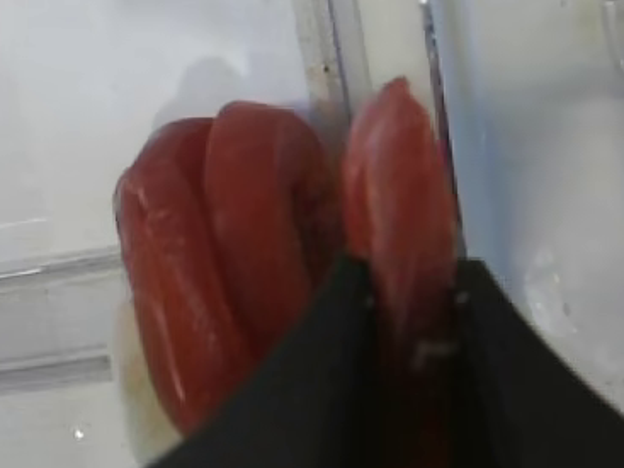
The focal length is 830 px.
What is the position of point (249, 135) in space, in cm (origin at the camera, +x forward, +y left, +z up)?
(19.3, 1.5, 2.3)

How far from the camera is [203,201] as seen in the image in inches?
7.21

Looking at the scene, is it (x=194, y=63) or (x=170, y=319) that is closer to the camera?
(x=170, y=319)

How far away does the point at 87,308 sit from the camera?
25.2 cm

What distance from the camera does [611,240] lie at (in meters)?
0.216

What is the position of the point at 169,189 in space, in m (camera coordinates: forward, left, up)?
(0.183, 0.030, 0.010)

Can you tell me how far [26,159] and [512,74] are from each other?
0.451 feet

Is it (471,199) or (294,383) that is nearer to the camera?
(294,383)

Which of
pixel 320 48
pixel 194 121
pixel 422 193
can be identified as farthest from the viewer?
pixel 320 48

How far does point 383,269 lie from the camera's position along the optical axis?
109 mm

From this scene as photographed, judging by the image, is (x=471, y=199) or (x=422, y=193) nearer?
(x=422, y=193)

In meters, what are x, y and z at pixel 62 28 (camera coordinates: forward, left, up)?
(0.233, 0.068, 0.057)

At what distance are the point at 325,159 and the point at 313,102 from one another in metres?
0.023

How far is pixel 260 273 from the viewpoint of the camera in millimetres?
186

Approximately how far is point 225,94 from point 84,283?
0.069 meters

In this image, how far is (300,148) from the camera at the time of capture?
0.200 meters

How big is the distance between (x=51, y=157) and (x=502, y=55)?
0.128m

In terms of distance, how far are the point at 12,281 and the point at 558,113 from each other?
16.1cm

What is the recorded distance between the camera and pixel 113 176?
24.1cm

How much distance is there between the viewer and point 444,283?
108 millimetres

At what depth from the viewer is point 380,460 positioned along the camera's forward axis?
110 mm

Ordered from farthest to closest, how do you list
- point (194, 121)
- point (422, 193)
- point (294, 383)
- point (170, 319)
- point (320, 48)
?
point (320, 48), point (194, 121), point (170, 319), point (422, 193), point (294, 383)
